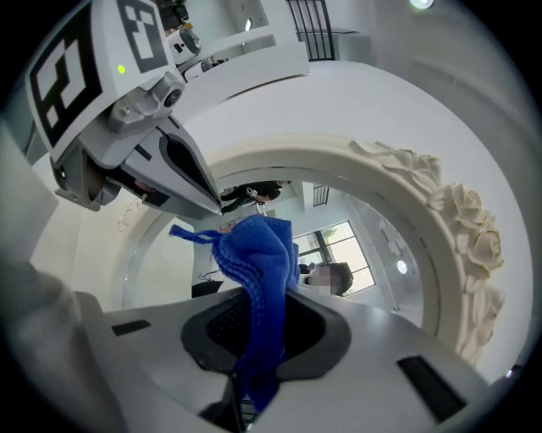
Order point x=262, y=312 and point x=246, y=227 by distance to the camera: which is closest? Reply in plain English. The nearer one is point x=262, y=312.
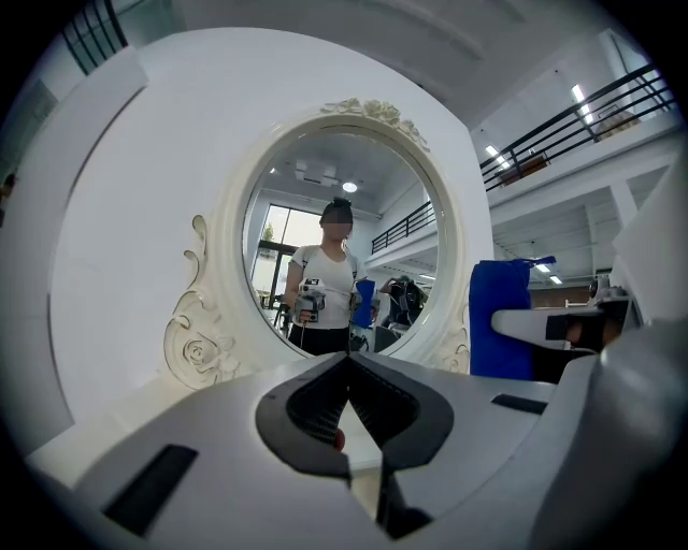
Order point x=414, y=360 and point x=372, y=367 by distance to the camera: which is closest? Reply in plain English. The nearer one is point x=372, y=367.
